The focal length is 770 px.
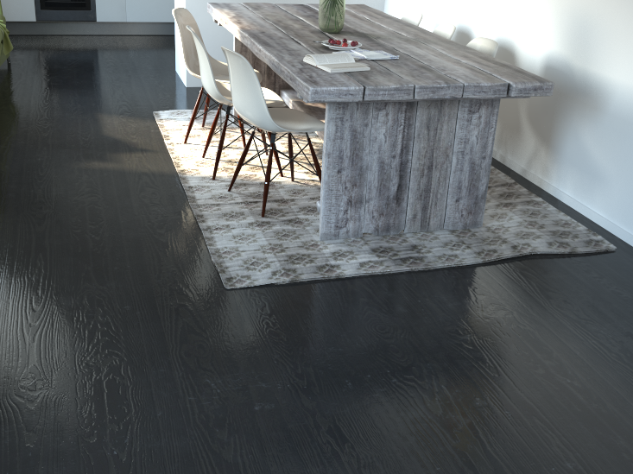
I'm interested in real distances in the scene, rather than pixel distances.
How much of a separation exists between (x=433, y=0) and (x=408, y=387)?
3.71m

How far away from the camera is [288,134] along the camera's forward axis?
4023 mm

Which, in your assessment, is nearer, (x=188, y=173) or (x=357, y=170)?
(x=357, y=170)

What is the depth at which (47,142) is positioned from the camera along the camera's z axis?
467 cm

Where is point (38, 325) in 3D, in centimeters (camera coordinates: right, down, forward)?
(-100, 32, 278)

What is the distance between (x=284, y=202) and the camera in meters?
3.96

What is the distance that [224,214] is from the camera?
12.4ft

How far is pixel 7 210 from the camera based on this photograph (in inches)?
146

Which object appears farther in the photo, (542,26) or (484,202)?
(542,26)

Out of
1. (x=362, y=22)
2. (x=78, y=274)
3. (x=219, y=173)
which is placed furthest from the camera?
(x=362, y=22)

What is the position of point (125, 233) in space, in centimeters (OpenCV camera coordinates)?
(-88, -2, 353)

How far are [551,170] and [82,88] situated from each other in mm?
3616

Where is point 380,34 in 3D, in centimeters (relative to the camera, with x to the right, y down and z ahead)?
(36, -113, 423)

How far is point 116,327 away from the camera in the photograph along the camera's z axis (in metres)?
2.79

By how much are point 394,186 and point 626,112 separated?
1.20m

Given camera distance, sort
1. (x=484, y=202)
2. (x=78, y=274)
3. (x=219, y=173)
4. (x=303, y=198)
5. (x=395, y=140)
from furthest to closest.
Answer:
(x=219, y=173) → (x=303, y=198) → (x=484, y=202) → (x=395, y=140) → (x=78, y=274)

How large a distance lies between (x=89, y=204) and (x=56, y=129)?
4.40 feet

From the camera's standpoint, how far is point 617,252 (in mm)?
3619

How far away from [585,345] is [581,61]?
1.76m

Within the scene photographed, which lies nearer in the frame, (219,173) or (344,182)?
(344,182)

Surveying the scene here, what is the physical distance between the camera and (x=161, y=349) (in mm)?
2679

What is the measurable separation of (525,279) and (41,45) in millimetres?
5751

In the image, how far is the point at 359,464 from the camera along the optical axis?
2197 mm
